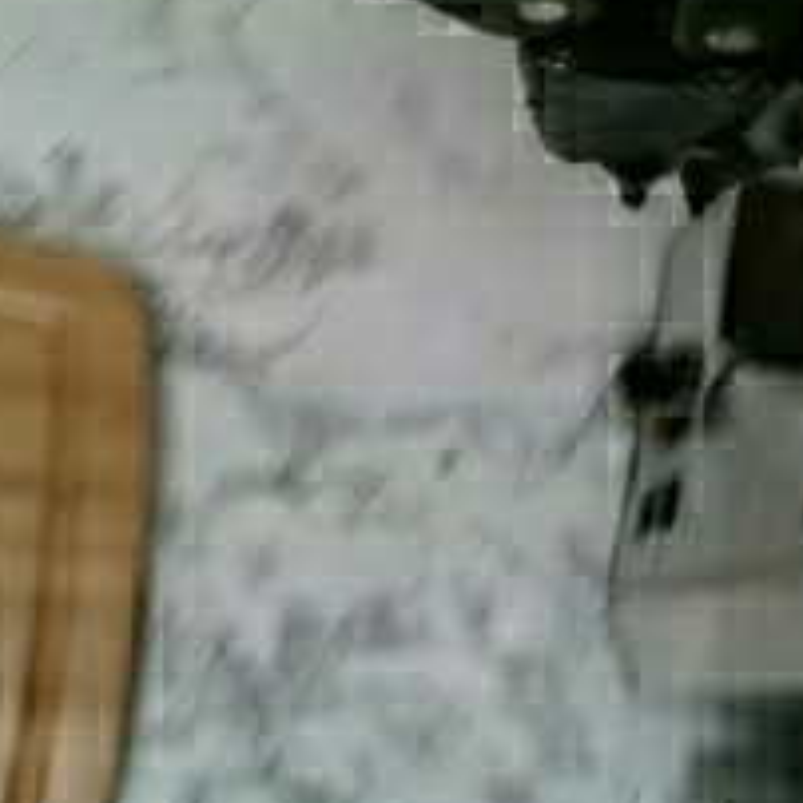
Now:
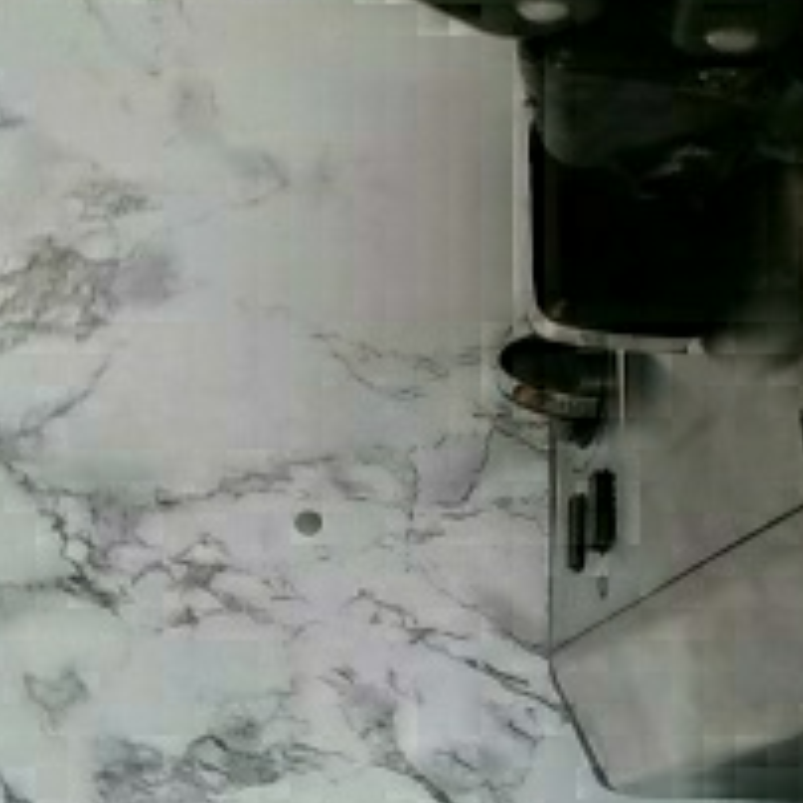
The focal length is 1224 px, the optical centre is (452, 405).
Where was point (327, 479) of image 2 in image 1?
[469, 426]
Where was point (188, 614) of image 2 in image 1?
[356, 515]
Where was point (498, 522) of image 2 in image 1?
[587, 477]
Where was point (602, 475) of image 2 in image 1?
[677, 482]
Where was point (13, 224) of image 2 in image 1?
[267, 189]
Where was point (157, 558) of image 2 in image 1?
[339, 470]
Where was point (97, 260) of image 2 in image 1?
[324, 226]
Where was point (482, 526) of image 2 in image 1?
[575, 478]
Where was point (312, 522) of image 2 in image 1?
[452, 458]
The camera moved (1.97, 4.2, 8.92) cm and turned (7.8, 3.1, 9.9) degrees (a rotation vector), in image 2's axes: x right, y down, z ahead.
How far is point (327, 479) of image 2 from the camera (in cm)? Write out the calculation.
In image 1: (469, 426)
Lens distortion: small
Corrected for the turn = (469, 426) rotated by (-7.8, -3.1, -9.9) degrees = (421, 596)
Parallax in y = 596 - 479 = 117 px
Pixels from centre = 596 - 405 = 191 px
Depth = (focal length × move down - pixels from centre × move ahead) / parallax = (1224 × 4.2 - 191 × 8.92) / 117 = (5140.8 - 1703.72) / 117 = 3437.08 / 117 = 29.4 cm
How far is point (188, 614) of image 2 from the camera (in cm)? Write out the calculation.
In image 1: (356, 515)
Lens distortion: small
Corrected for the turn = (356, 515) rotated by (-7.8, -3.1, -9.9) degrees = (322, 708)
Parallax in x = 322 - 188 = 134 px
Pixels from centre = 322 - 452 = -130 px
Depth = (focal length × move right - pixels from centre × move ahead) / parallax = (1224 × 1.97 - (-130) × 8.92) / 134 = (2411.28 - (-1159.6)) / 134 = 3570.88 / 134 = 26.6 cm
